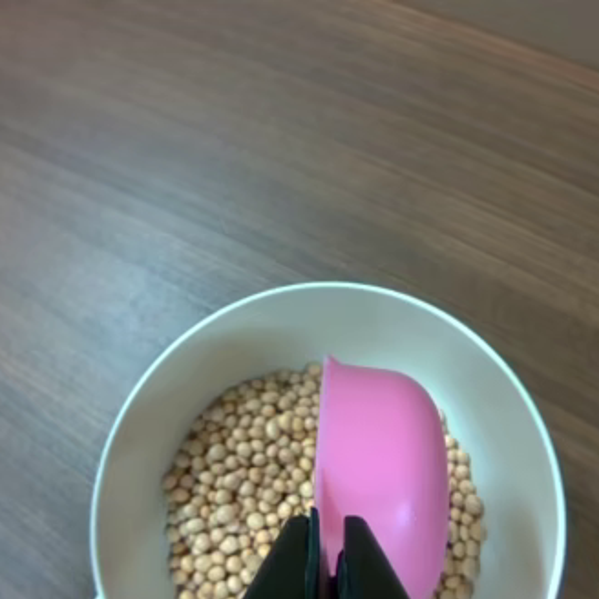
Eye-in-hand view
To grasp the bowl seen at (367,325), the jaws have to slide right.
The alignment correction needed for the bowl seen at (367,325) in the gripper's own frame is 1.6 cm right and 3.4 cm down.
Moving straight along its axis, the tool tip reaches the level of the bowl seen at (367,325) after 16.1 cm.
